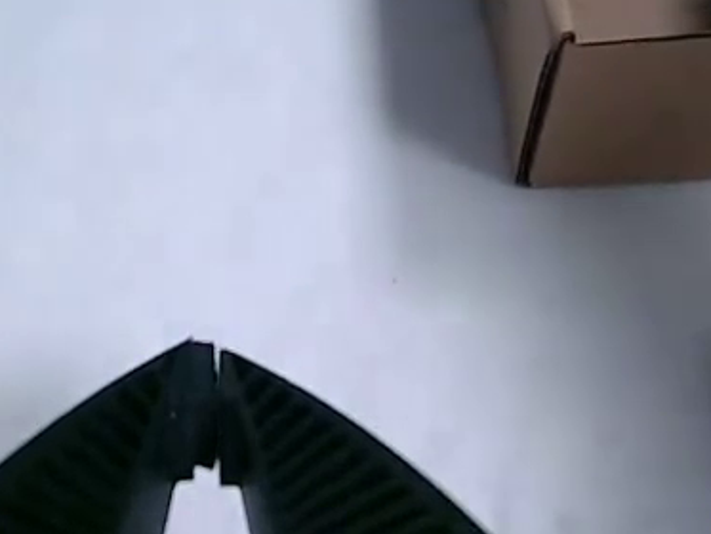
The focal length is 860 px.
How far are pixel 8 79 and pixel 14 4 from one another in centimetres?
3.0

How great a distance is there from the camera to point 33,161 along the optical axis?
21.9cm

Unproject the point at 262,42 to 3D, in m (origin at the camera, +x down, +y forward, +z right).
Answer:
(-0.063, 0.237, -0.026)

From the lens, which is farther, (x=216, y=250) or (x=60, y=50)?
(x=60, y=50)

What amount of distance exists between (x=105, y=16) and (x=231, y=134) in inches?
2.38

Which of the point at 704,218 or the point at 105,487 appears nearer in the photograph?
the point at 105,487

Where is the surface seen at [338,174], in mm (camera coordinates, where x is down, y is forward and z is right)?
(-23, 215, -4)

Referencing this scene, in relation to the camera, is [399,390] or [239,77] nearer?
[399,390]

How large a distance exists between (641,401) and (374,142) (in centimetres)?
8.6

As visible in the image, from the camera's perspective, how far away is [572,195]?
0.211 meters

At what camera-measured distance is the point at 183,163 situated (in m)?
0.218

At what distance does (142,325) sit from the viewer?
19.6 centimetres

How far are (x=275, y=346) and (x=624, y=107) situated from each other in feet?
0.294

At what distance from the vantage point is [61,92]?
0.755 feet

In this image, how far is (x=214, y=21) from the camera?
0.793ft

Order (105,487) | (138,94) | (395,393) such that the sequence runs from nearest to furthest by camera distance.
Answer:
(105,487) < (395,393) < (138,94)

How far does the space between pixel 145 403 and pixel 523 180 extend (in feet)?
0.404

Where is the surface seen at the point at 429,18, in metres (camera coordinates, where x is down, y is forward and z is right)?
(-0.069, 0.240, 0.021)

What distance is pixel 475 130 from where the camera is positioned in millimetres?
221

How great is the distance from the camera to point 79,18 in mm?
244

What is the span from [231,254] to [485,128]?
72 mm

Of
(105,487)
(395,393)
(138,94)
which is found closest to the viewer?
(105,487)

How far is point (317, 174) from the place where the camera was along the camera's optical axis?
215mm
